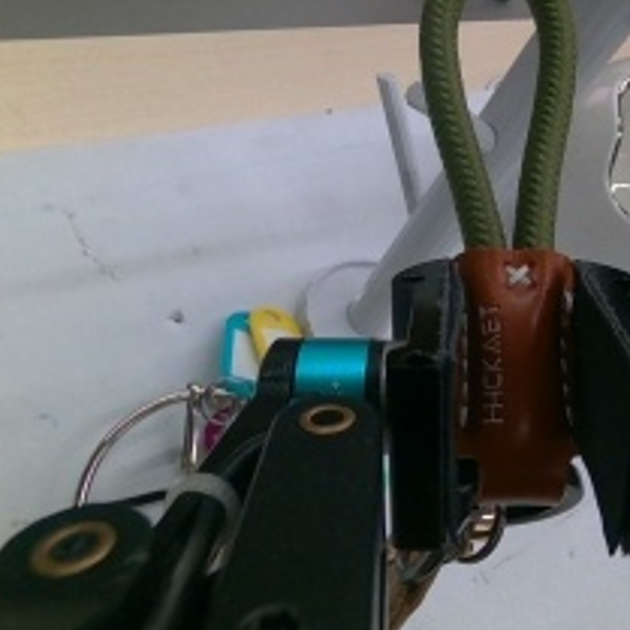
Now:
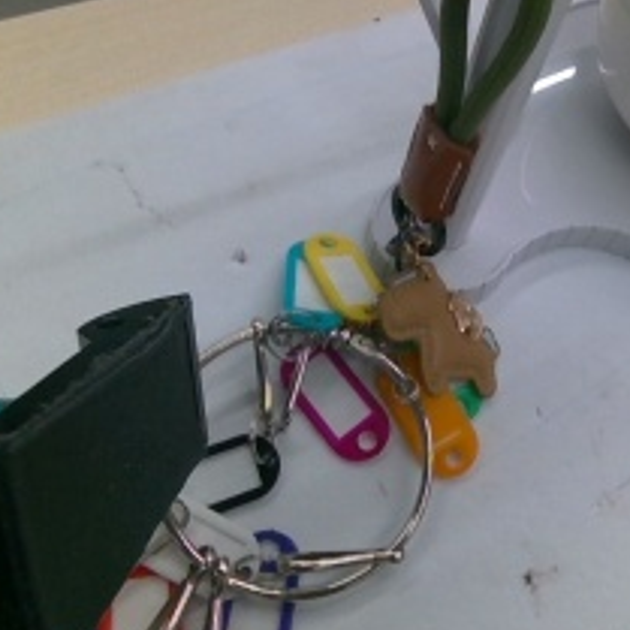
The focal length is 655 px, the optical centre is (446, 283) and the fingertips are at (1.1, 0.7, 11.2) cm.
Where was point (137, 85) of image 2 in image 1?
[90, 132]
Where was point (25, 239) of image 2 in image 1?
out of view
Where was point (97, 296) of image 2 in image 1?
[30, 340]
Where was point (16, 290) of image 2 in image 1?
out of view
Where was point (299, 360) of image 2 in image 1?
[226, 423]
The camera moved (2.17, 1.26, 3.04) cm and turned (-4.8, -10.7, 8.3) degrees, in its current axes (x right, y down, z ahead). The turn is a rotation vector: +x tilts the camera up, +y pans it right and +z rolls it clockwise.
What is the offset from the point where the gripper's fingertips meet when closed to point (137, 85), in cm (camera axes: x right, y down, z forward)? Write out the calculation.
In image 1: (90, 132)
Lens distortion: small
Without the rotation = (90, 132) rotated by (4.8, 10.7, -8.3) degrees = (210, 130)
Shift in x = 210 - 137 = 73 px
Pixels from centre = 210 - 446 = -236 px
Depth = (focal length × move right - pixels from centre × move ahead) / shift = (655 × 2.17 - (-236) × 3.04) / 73 = (1421.35 - (-717.44)) / 73 = 2138.79 / 73 = 29.3 cm
Right of the camera = (x - centre x) × depth / focal length = (137 - 446) × 29.3 / 655 = -13.8 cm
Down from the camera = (y - centre y) × depth / focal length = (85 - 283) × 29.3 / 655 = -8.9 cm
Offset = (right, down, depth) - fingertips = (-13.8, -8.9, 29.3) - (1.1, 0.7, 11.2) = (-14.9, -9.6, 18.1) cm
If I closed now, would that point be between the fingertips? no
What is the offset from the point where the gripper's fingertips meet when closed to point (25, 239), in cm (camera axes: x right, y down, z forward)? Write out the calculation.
In image 1: out of view, so can't triangulate
Depth ≈ 23.1 cm
Right of the camera ≈ -15.0 cm
Down from the camera ≈ -1.6 cm
Offset = (right, down, depth) - fingertips = (-15.0, -1.6, 23.1) - (1.1, 0.7, 11.2) = (-16.1, -2.3, 11.9) cm
If I closed now, would that point be between the fingertips? no
